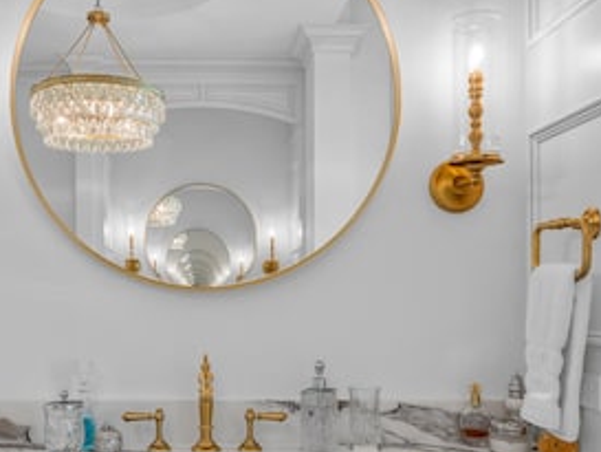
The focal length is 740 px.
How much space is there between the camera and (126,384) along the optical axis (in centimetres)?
187

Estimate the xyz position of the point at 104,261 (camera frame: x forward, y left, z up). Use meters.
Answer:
(1.86, 0.51, -0.09)

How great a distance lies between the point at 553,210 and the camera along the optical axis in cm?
189

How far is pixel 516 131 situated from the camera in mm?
2028

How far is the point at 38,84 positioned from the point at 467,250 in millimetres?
1197

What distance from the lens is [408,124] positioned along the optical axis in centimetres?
201

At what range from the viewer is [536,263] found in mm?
1895

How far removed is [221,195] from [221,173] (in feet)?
0.18

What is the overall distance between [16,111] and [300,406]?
106cm

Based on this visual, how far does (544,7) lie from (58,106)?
1.25 metres

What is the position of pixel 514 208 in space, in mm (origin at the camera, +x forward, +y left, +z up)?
(2008, -550, 41)

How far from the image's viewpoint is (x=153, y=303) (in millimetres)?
1895

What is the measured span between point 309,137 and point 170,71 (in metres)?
0.39

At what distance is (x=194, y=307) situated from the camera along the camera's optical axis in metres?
1.91

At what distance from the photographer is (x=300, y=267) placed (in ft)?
6.35

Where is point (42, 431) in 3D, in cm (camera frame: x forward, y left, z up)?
(181, 66, -53)

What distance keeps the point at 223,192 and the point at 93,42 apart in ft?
1.67

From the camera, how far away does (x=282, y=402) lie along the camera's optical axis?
190cm
